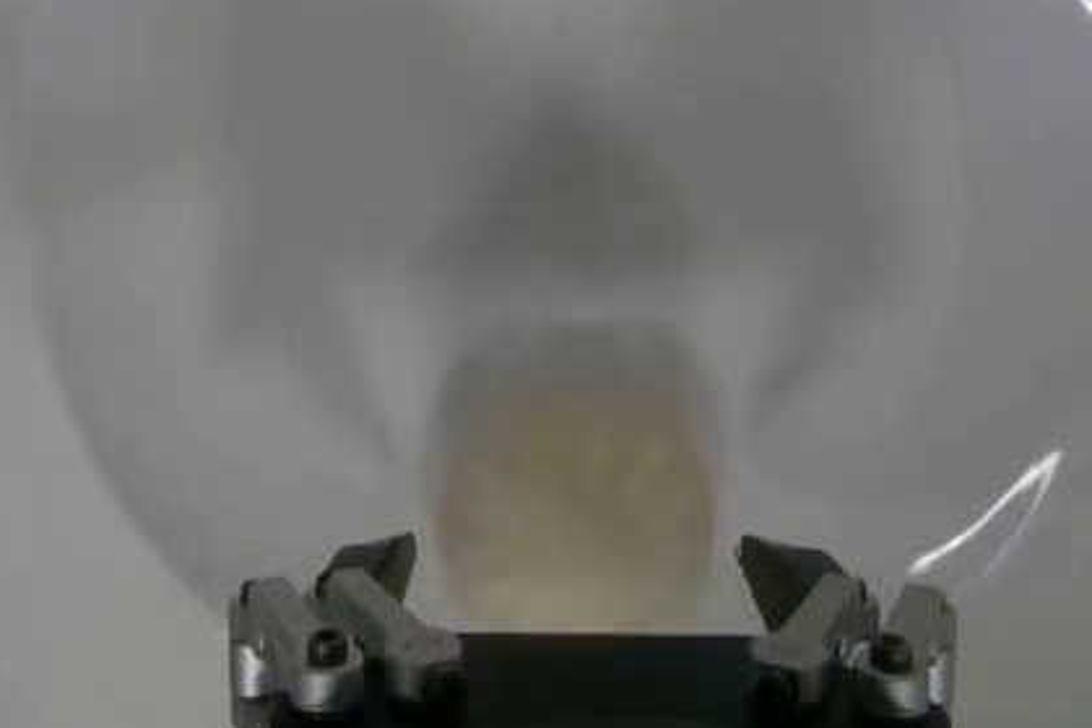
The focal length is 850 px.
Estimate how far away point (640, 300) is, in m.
0.262
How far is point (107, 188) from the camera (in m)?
0.230
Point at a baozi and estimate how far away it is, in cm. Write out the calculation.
Position in the image: (570, 482)
Endpoints: (438, 500), (708, 500)
Size in pixels = 708 - 438 = 270 px
Real size ≈ 8.6 cm
Distance from the camera = focal length · real size / size in pixels = 850 · 8.6 / 270 = 27.1 cm
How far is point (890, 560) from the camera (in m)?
0.284
